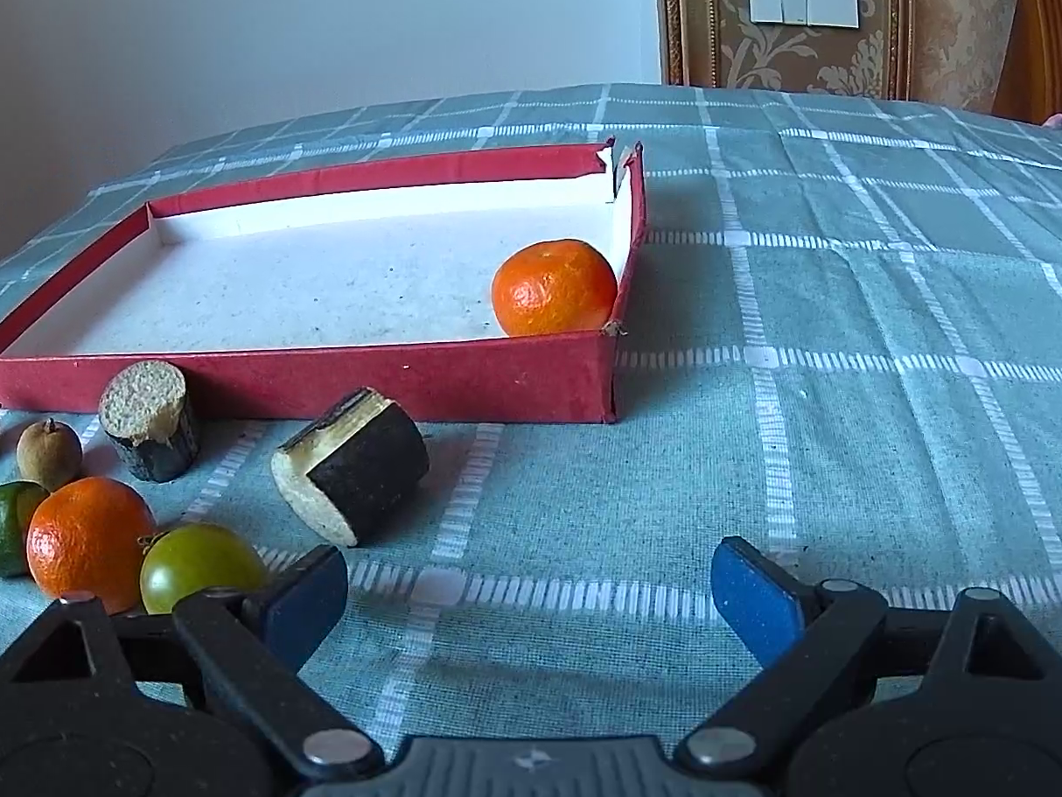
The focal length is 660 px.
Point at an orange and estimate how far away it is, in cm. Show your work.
Pixel: (554, 286)
Opposite edges: (491, 292), (616, 281)
Size in the image = √((616 - 491)² + (292 - 281)²) = 125 px
Physical size ≈ 4.5 cm
Depth = focal length · physical size / size in the image = 660 · 4.5 / 125 = 23.8 cm
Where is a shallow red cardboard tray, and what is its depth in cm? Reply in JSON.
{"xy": [34, 361], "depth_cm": 22.3}
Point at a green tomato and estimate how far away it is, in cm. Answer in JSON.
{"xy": [189, 558], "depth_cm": 14.0}
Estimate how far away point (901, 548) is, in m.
0.155
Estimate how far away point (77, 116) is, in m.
0.787
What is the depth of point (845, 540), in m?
0.161
